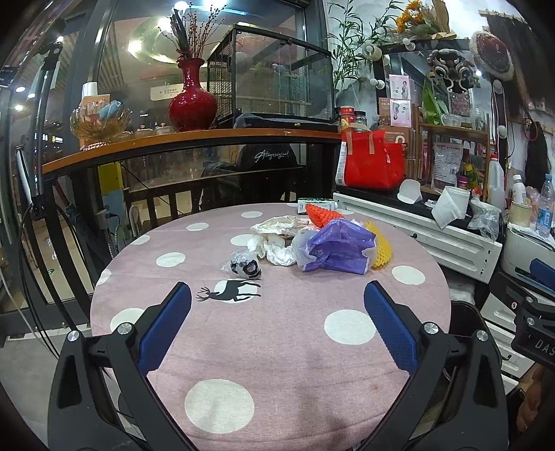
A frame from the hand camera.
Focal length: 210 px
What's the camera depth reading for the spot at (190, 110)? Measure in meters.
0.751 m.

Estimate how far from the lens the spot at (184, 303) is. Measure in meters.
0.105 m.

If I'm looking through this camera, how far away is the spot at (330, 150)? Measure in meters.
1.386 m.

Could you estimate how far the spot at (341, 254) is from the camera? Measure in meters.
0.371 m.

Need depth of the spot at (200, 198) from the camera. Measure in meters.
1.246 m.

